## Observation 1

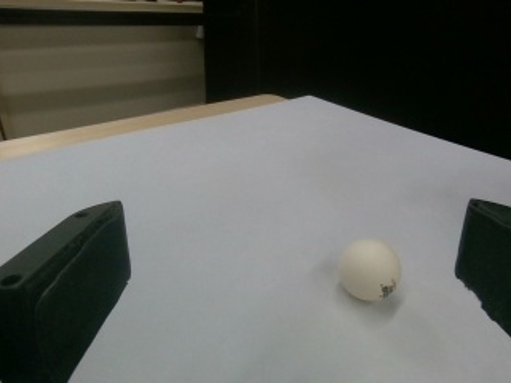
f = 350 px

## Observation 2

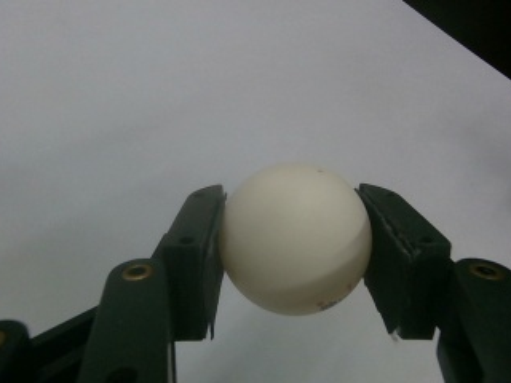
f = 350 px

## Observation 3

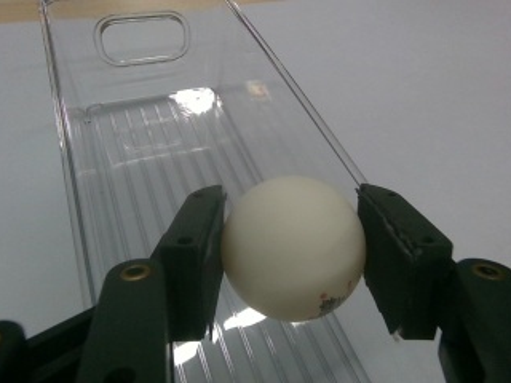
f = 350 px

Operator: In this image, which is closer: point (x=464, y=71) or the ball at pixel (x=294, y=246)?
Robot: ball at pixel (x=294, y=246)
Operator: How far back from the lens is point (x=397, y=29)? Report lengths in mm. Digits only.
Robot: 355
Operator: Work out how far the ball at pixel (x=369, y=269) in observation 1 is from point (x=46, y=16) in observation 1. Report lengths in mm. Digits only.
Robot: 1228
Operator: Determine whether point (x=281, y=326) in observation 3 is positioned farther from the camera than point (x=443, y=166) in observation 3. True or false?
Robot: False
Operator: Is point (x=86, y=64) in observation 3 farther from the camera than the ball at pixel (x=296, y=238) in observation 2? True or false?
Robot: True
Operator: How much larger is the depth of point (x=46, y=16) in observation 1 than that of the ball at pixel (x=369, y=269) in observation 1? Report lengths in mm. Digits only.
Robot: 831
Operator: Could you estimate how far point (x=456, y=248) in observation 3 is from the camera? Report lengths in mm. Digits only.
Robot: 206
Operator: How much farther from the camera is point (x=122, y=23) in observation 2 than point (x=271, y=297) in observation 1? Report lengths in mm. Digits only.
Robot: 62
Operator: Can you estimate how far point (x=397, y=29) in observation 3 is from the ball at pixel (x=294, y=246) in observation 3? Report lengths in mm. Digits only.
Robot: 359
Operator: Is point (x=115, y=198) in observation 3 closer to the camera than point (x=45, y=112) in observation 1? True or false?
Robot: True
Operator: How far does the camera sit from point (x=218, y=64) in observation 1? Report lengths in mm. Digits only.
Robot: 1354
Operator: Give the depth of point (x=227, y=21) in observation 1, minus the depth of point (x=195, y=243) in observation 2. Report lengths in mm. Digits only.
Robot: 1220
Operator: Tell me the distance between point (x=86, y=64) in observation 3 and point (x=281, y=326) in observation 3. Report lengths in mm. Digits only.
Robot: 192
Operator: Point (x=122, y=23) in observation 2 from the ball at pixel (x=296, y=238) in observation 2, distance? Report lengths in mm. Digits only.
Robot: 290
